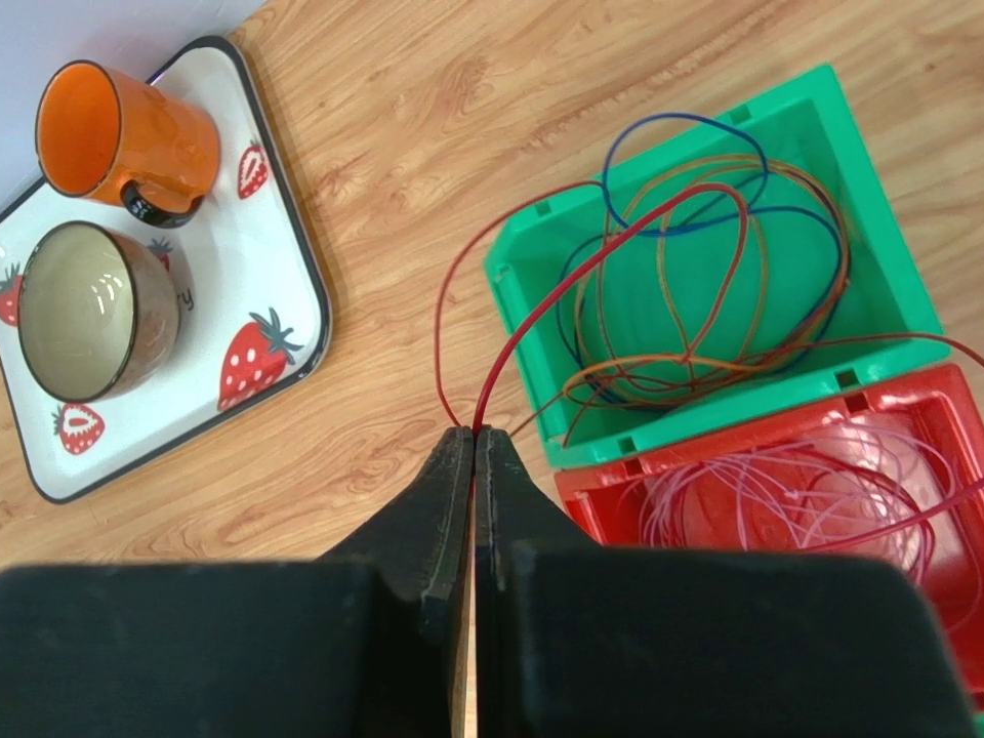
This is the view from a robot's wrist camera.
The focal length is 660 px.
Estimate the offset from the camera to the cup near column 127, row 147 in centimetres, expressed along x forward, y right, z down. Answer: (41.2, -21.6, -13.8)
